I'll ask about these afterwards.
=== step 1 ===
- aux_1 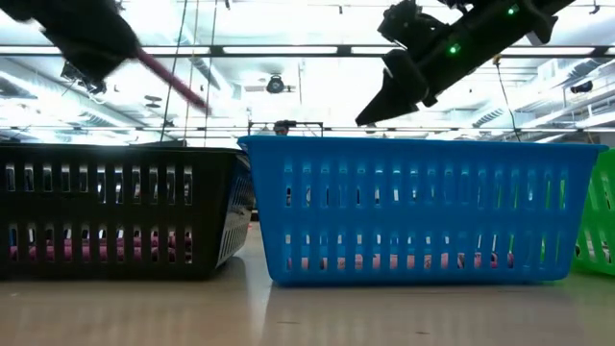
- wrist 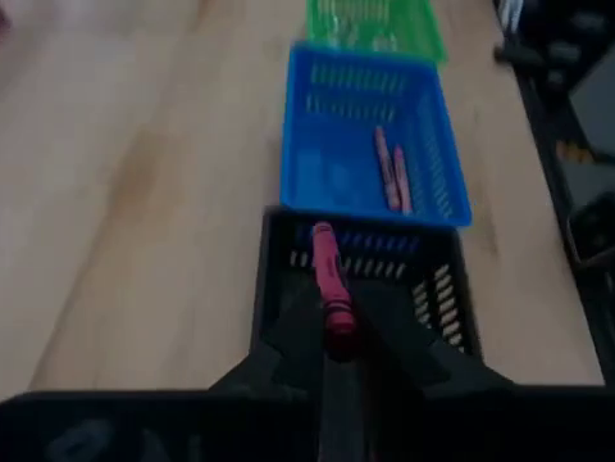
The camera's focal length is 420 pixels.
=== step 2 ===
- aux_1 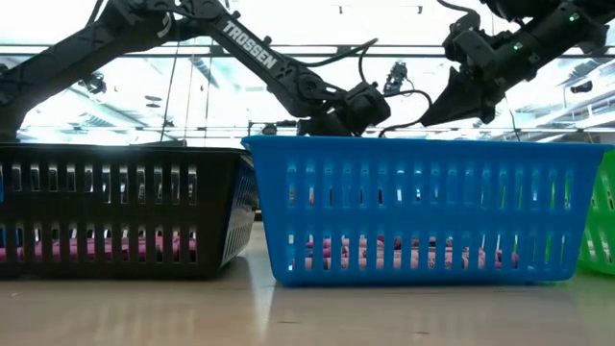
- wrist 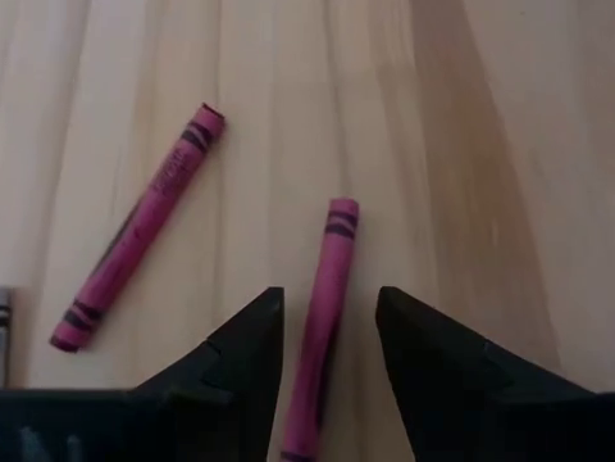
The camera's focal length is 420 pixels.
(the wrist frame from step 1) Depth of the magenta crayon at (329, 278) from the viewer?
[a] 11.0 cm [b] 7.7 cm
a

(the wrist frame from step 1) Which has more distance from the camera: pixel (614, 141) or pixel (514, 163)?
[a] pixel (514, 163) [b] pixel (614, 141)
b

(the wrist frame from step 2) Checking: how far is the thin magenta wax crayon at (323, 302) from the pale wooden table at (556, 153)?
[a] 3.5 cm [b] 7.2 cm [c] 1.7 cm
b

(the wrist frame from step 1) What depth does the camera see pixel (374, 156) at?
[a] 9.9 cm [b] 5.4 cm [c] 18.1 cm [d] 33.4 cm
d

